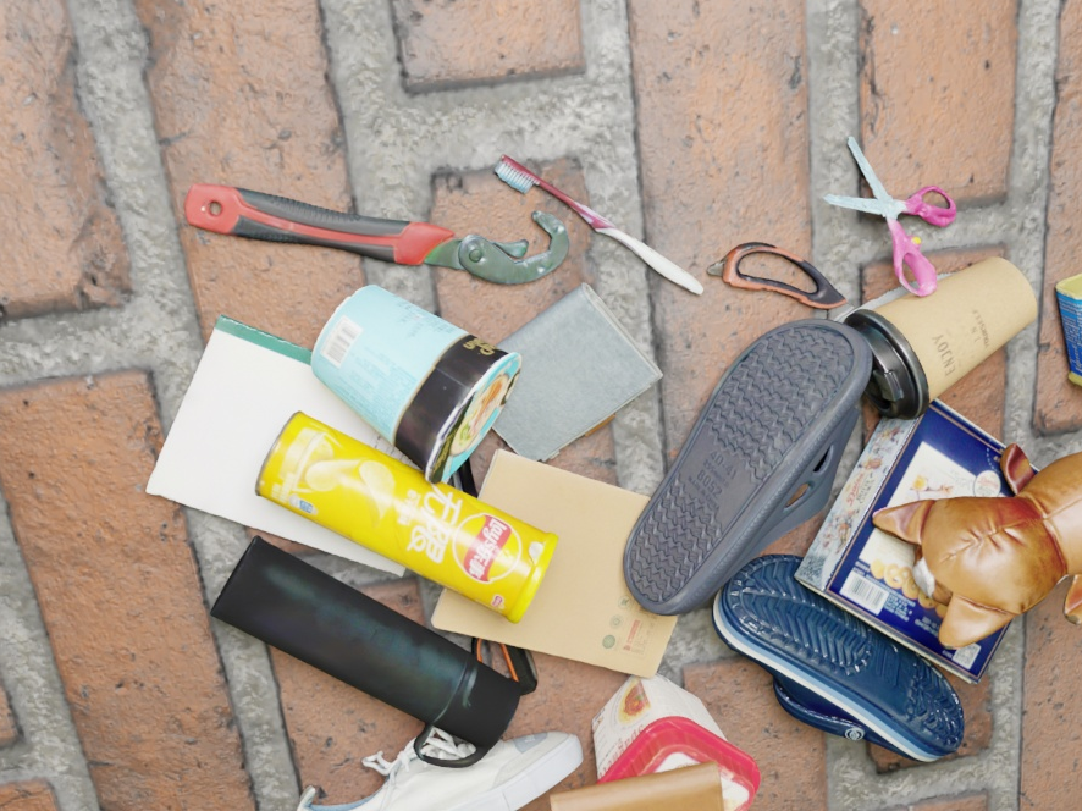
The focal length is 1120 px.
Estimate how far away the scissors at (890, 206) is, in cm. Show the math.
Edge pixels: (849, 136), (931, 293)
Real size parallel to the image plane ~ 13.3 cm
Size in pixels = sqrt((931 - 849)**2 + (293 - 136)**2) = 177 px
Depth = focal length * real size / size in pixels = 1120 * 13.3 / 177 = 84.2 cm
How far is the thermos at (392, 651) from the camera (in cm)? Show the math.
Edge pixels: (243, 553), (508, 727)
Real size parallel to the image plane ~ 24.6 cm
Size in pixels = sqrt((508 - 243)**2 + (727 - 553)**2) = 317 px
Depth = focal length * real size / size in pixels = 1120 * 24.6 / 317 = 86.9 cm
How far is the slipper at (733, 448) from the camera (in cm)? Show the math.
Edge pixels: (843, 322), (671, 615)
Real size parallel to the image plane ~ 26.2 cm
Size in pixels = sqrt((843 - 671)**2 + (615 - 322)**2) = 340 px
Depth = focal length * real size / size in pixels = 1120 * 26.2 / 340 = 86.3 cm
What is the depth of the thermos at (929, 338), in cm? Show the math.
Edge pixels: (867, 383), (1037, 314)
Real size parallel to the image plane ~ 13.9 cm
Size in pixels = sqrt((1037 - 867)**2 + (383 - 314)**2) = 183 px
Depth = focal length * real size / size in pixels = 1120 * 13.9 / 183 = 85.1 cm
